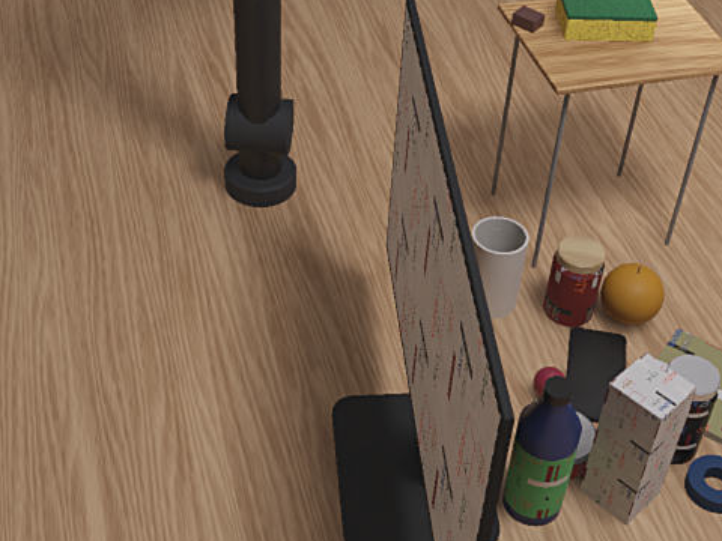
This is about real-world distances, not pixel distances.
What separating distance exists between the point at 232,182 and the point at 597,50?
0.534 meters

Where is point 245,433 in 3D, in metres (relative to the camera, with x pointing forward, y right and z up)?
(1.379, -0.132, -0.188)

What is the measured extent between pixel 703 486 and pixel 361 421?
394mm

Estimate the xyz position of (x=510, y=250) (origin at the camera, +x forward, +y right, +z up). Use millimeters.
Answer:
(1531, 193, 26)

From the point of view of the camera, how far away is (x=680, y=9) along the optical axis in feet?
5.022

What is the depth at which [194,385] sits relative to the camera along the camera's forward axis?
142.9 cm

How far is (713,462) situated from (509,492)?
0.823 feet

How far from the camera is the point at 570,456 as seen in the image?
1230 millimetres

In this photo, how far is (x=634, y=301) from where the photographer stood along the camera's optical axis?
148.5 centimetres

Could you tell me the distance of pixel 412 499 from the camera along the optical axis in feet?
4.294

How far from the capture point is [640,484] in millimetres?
1255

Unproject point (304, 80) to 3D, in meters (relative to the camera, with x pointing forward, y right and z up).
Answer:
(1.906, -0.090, 0.304)

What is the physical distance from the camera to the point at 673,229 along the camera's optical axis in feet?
5.358

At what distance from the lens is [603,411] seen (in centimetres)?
124.2

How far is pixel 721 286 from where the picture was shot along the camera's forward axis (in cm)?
159.8
